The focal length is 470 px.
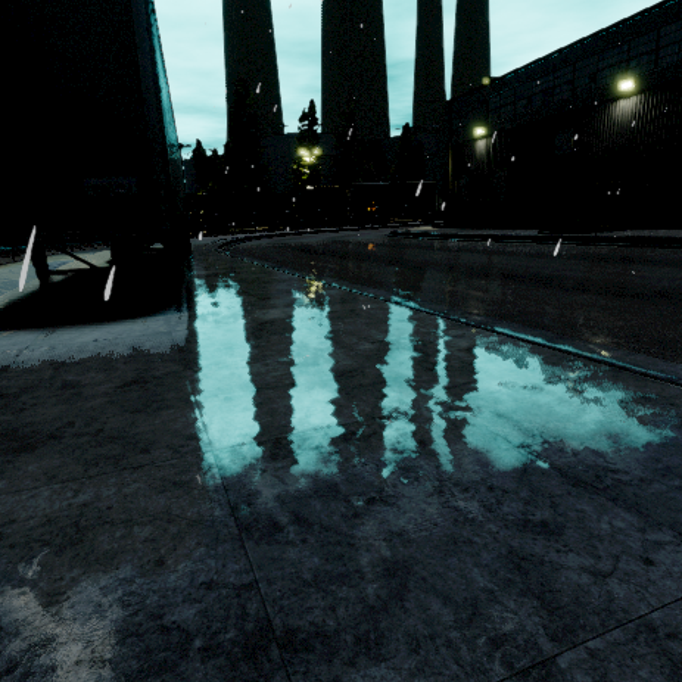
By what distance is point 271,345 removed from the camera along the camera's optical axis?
389cm

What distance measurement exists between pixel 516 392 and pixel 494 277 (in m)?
7.12

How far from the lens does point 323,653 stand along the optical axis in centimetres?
112

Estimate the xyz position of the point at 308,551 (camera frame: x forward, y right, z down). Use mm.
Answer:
(1458, -102, 647)

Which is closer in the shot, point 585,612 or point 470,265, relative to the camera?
point 585,612

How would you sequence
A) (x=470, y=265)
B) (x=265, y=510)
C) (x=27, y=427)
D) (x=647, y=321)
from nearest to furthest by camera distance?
(x=265, y=510)
(x=27, y=427)
(x=647, y=321)
(x=470, y=265)

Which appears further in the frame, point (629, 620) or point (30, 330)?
point (30, 330)

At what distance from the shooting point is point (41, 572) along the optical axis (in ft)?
4.55

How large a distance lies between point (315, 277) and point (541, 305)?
3.61 m

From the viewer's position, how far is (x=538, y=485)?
179 centimetres

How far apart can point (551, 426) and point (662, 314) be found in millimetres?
4417

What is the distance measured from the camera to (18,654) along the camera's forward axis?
3.67 ft

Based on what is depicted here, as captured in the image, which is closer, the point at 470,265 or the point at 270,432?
the point at 270,432

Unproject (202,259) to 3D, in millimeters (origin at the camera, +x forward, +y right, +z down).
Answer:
(13968, -4186, -2453)

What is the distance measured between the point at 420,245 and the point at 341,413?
18785 millimetres

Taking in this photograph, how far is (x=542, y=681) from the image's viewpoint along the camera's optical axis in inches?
41.4

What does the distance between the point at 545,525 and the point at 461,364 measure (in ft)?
5.64

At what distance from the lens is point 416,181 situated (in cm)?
5950

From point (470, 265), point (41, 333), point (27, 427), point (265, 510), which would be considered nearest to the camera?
point (265, 510)

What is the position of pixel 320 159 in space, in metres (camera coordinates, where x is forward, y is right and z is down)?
(68.60, -3.12, -26.61)

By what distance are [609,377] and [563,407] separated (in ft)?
2.01

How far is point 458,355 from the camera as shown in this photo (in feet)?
11.2

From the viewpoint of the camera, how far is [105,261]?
50.4ft
